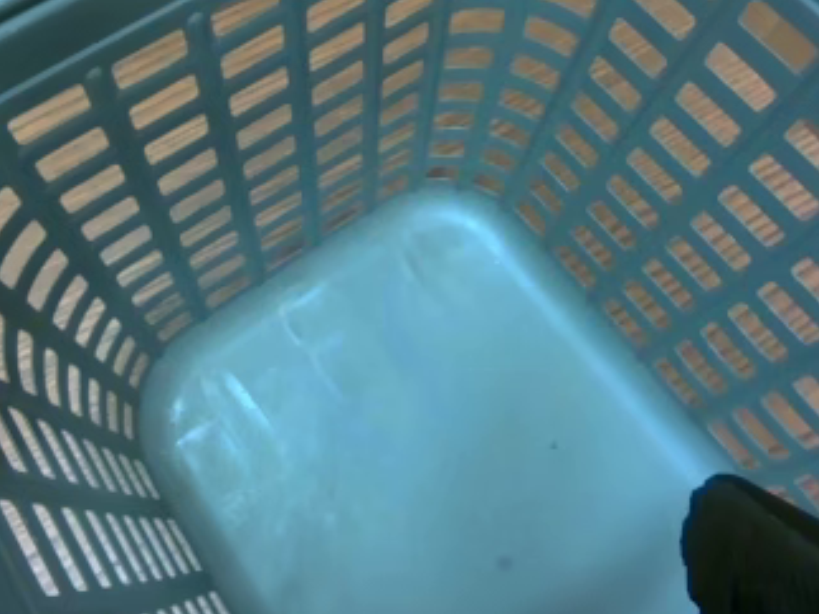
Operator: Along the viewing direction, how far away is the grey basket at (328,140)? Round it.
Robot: 0.35 meters
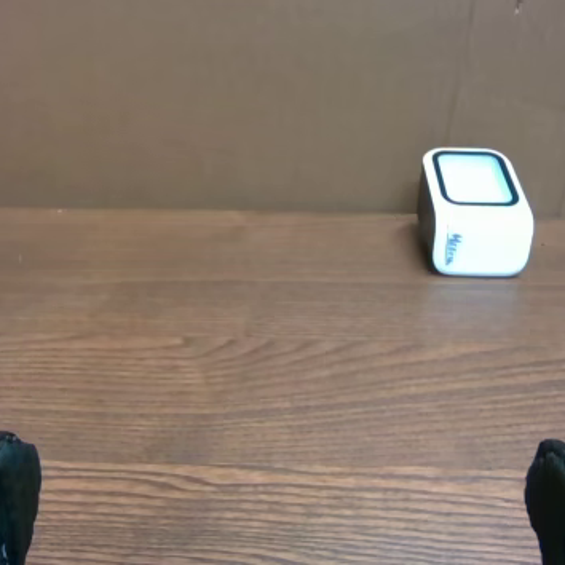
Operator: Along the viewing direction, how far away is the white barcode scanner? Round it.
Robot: 0.47 meters
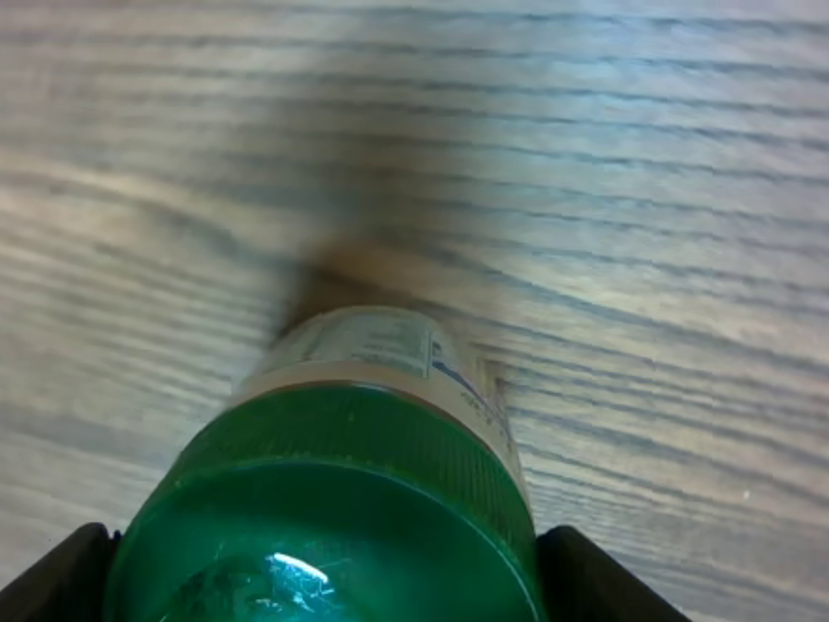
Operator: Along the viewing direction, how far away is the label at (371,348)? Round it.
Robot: 0.12 meters
